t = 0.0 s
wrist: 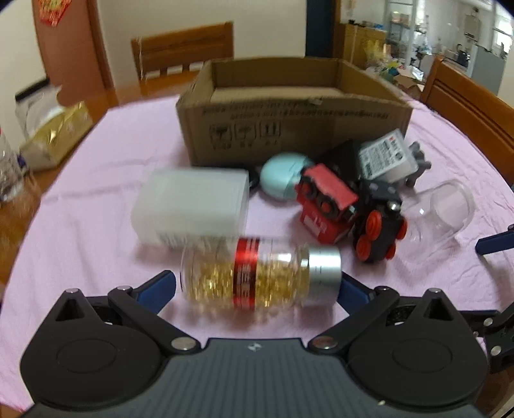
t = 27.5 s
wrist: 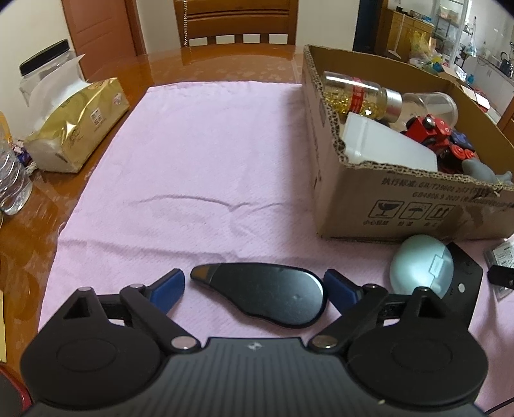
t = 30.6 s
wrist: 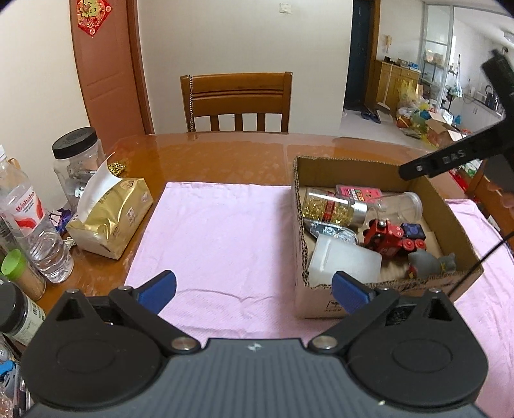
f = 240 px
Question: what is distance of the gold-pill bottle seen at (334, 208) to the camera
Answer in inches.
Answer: 12.8

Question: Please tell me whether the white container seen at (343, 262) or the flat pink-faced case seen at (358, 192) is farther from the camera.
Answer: flat pink-faced case

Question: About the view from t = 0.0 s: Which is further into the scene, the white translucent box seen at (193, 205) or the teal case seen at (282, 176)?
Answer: teal case

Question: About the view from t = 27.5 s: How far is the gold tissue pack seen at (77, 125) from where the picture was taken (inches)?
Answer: 7.9

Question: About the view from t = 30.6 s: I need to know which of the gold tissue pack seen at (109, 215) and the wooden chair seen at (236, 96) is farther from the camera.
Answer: wooden chair

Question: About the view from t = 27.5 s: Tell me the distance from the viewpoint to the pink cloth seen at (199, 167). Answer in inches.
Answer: 8.5

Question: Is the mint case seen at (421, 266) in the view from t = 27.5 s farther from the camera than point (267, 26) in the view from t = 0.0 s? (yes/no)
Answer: no

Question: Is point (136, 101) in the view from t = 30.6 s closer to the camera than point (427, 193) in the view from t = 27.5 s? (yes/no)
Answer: no

